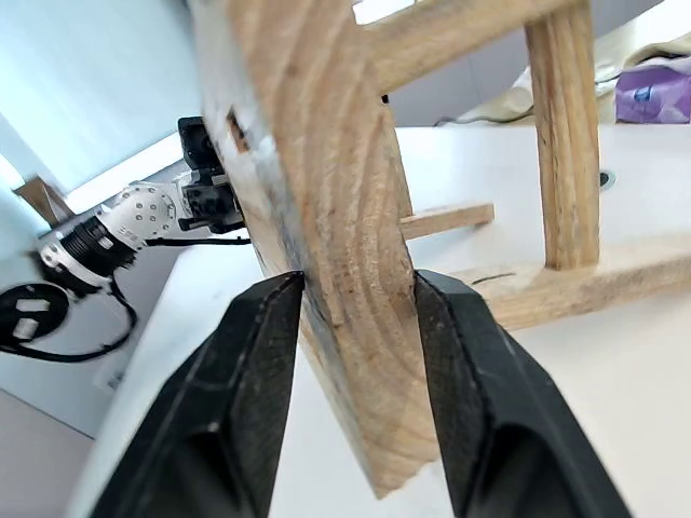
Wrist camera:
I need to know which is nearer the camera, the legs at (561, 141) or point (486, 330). point (486, 330)
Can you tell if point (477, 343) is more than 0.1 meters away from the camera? No.
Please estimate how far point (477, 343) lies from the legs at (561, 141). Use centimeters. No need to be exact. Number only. 12
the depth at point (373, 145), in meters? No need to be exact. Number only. 0.09
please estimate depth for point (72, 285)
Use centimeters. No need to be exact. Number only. 33
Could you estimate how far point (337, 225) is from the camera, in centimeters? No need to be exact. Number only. 9
